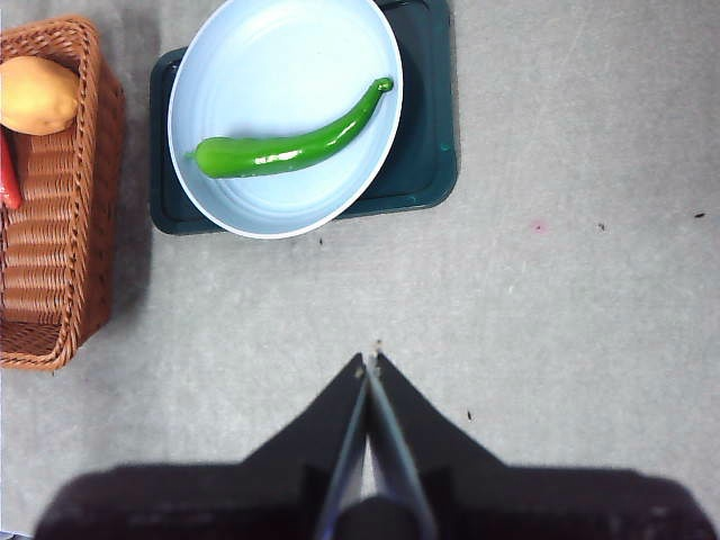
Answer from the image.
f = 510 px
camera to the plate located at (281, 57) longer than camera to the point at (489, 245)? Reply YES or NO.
YES
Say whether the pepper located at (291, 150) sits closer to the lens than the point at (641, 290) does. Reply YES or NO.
NO
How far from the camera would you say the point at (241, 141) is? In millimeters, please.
380mm
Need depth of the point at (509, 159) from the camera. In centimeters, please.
34.3cm
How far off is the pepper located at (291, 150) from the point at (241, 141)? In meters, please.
0.043m
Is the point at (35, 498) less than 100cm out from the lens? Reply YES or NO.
YES
